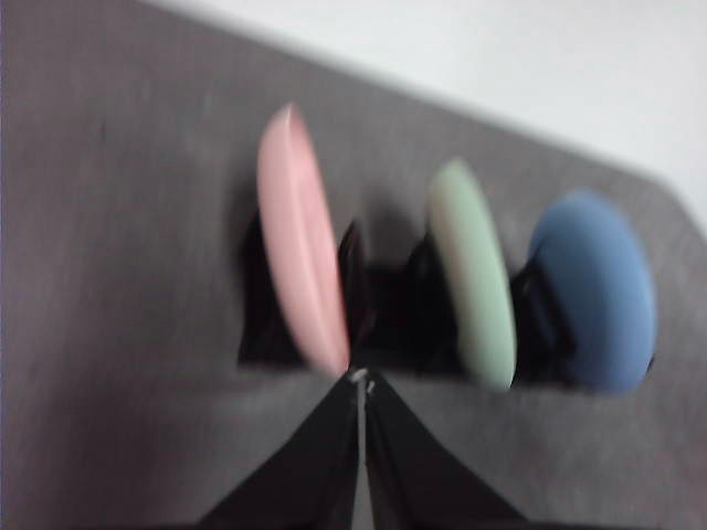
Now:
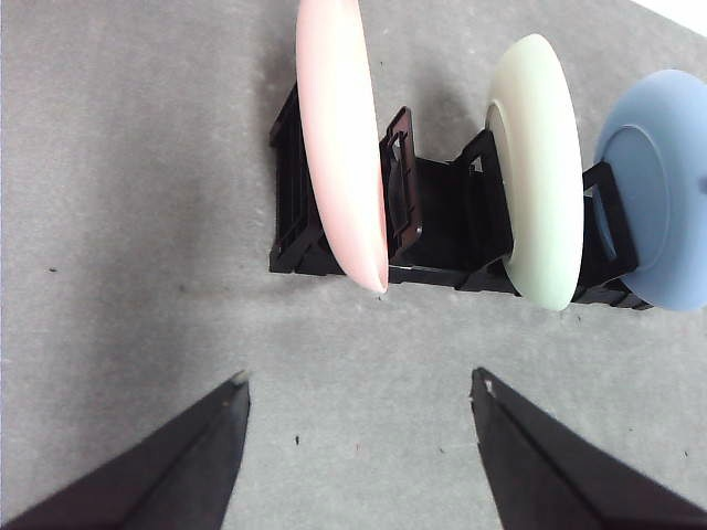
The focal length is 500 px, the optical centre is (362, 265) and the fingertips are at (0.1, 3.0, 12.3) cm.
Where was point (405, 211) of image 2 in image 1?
[360, 303]
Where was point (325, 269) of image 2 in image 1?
[290, 362]
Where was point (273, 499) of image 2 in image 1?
out of view
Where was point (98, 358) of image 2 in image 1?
[75, 448]
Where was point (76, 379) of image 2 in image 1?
[52, 469]
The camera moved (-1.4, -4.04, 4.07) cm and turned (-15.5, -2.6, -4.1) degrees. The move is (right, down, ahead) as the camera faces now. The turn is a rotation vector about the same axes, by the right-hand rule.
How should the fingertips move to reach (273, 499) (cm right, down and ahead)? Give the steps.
Match in image 1: out of view, so can't triangulate
Depth by eye ≈ 30.8 cm
Right of the camera = (x - centre x) × depth / focal length = (273 - 362) × 30.8 / 500 = -5.5 cm
Down from the camera = (y - centre y) × depth / focal length = (499 - 265) × 30.8 / 500 = 14.4 cm
Offset = (right, down, depth) - fingertips = (-5.5, 14.4, 30.8) - (0.1, 3.0, 12.3) = (-5.6, 11.4, 18.5) cm
Between the fingers? no
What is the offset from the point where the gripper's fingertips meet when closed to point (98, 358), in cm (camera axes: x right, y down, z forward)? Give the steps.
Match in image 1: (75, 448)
Lens distortion: small
With the camera's turn undone = (75, 448) rotated by (15.5, 2.6, 4.1) degrees = (112, 285)
Disparity in y = 285 - 358 = -73 px
Pixels from centre = 285 - 265 = 20 px
Depth = (focal length × move down - pixels from centre × move ahead) / disparity = (500 × (-4.04) - 20 × 4.07) / (-73) = (-2020 - 81.4) / (-73) = -2101.4 / (-73) = 28.8 cm
Right of the camera ≈ -15.0 cm
Down from the camera ≈ 5.3 cm
Offset = (right, down, depth) - fingertips = (-15.0, 5.3, 28.8) - (0.1, 3.0, 12.3) = (-15.1, 2.3, 16.5) cm
Between the fingers? no
